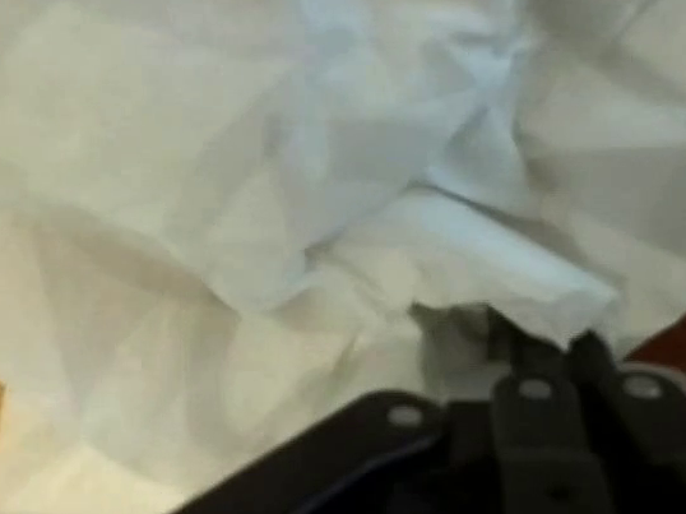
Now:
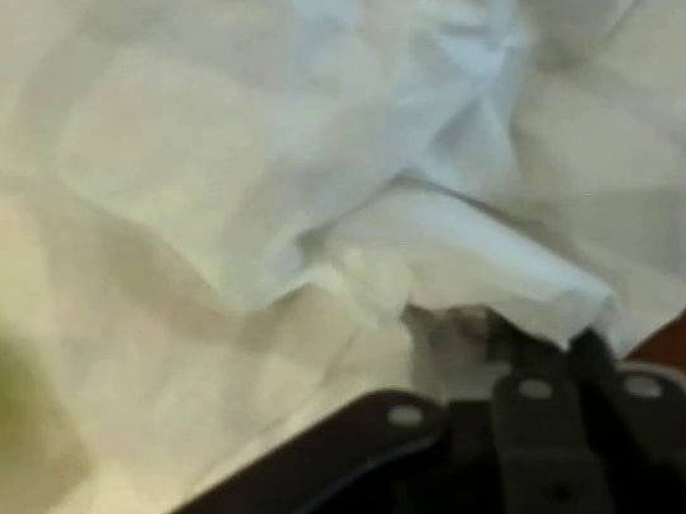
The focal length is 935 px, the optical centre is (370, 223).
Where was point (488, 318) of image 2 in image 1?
moved
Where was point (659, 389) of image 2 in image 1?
on the gripper
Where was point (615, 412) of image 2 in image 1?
on the gripper
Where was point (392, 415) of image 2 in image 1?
on the gripper
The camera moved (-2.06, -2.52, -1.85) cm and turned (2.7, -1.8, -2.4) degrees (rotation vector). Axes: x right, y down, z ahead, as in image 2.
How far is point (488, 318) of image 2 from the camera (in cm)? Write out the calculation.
Match in image 1: it moved, so can't triangulate
Depth by eye: about 14.4 cm
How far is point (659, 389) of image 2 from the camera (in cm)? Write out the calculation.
Match in image 1: it moves with the camera, so can't triangulate
Depth by eye: about 12.7 cm
